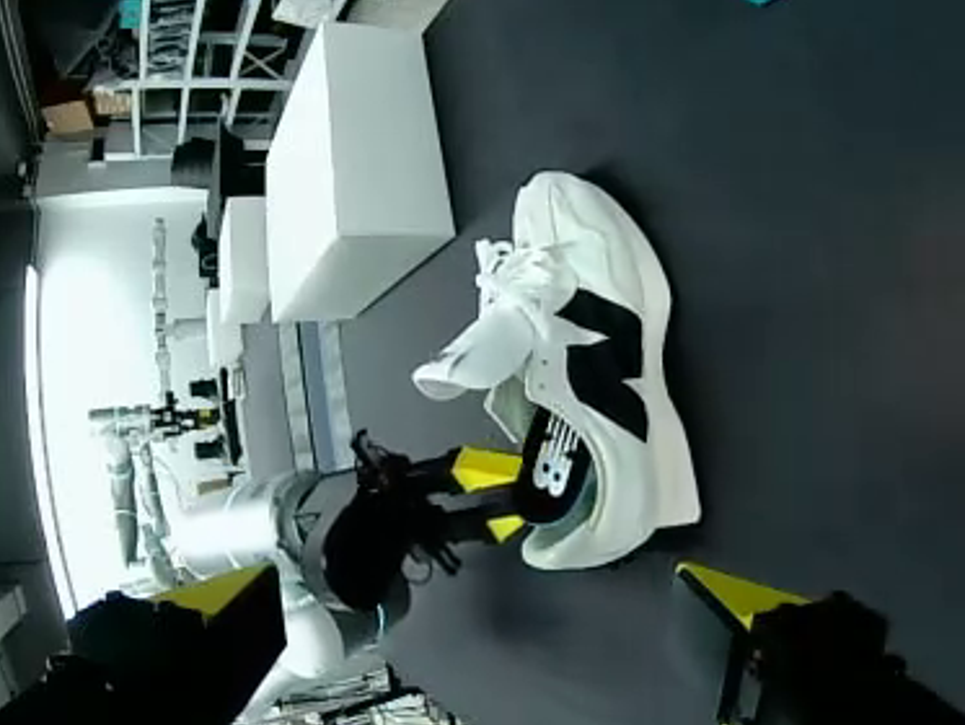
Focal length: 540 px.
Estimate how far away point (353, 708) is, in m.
2.03
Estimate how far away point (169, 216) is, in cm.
424.0
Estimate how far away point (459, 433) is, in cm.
63.9
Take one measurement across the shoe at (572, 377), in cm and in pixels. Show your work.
Physical span ≈ 23.6 cm
Endpoints: (491, 246), (666, 528)
Span in the image = √((666 − 491)² + (528 − 246)²) = 332 px
